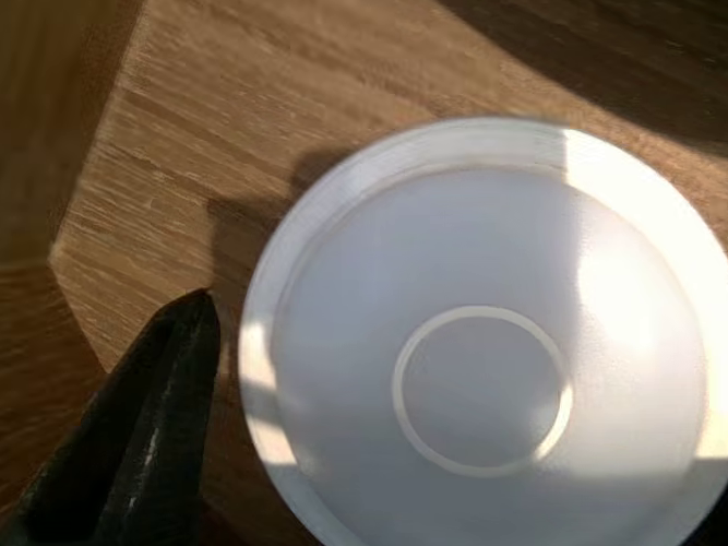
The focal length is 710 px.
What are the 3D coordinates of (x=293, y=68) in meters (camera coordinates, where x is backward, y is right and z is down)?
(-0.166, -0.017, -0.048)

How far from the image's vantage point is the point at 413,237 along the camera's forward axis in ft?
0.299

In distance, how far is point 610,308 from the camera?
3.51 inches

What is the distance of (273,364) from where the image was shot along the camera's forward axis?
0.094 m

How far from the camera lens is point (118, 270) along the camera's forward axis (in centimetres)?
18.0

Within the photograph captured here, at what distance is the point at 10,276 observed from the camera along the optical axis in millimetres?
169

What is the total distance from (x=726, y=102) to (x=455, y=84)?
5.7 cm

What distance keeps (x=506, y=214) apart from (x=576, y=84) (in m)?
0.077

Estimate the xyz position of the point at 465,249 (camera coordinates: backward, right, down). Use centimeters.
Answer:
(-9.1, 1.3, -0.3)

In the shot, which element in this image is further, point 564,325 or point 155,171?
point 155,171

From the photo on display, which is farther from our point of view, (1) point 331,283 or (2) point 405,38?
(2) point 405,38

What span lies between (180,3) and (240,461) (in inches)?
4.49

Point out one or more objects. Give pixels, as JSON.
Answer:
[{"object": "white disc", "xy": [497, 366]}]

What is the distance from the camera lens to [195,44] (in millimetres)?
170

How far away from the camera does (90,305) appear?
0.182 meters

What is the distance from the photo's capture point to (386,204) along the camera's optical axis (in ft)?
0.299
